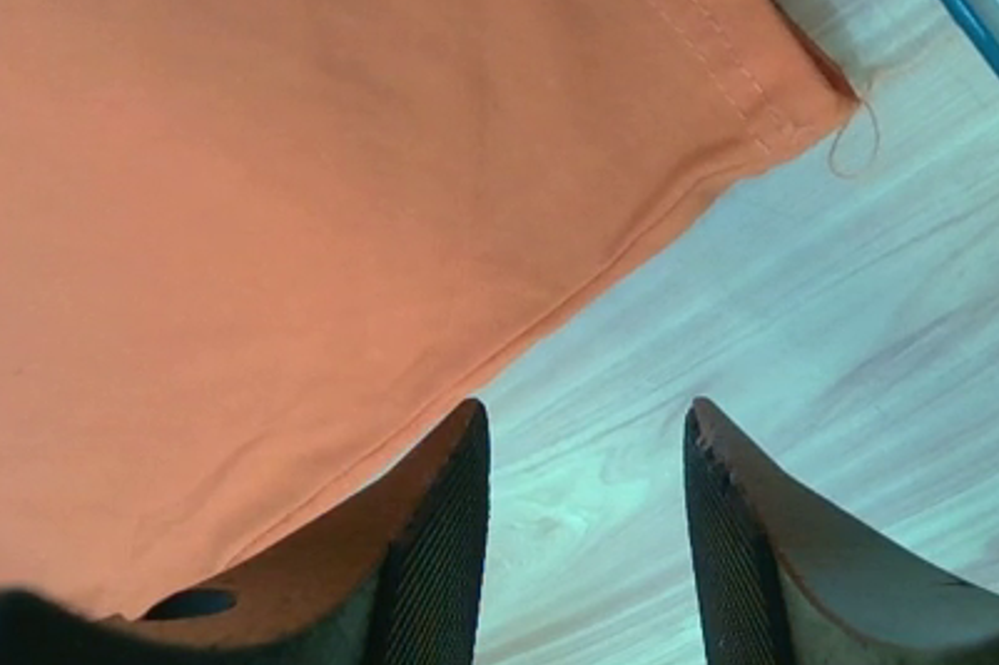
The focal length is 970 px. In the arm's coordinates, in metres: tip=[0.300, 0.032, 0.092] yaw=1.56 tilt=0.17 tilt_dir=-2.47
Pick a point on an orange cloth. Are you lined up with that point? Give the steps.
Orange cloth: pixel (270, 56)
Where the gripper would land: (629, 149)
Error right in the picture ~ -0.074 m
Error up in the picture ~ 0.019 m
Picture right, in the arm's axes = (cos(yaw), sin(yaw)) = (cos(1.56), sin(1.56)) = (0.011, 1.000)
Picture up, in the arm's axes = (-sin(yaw), cos(yaw)) = (-1.000, 0.011)
Move = error right * picture right + error up * picture up = -0.074 * (0.011, 1.000) + 0.019 * (-1.000, 0.011) = (-0.020, -0.074) m
New position = tip + move = (0.300, 0.032) + (-0.020, -0.074) = (0.280, -0.042) m
Length of the move = sqrt((-0.020)**2 + (-0.074)**2) = 0.077 m
Lined up (within 0.02 m)? 0.077 >= 0.02, so no
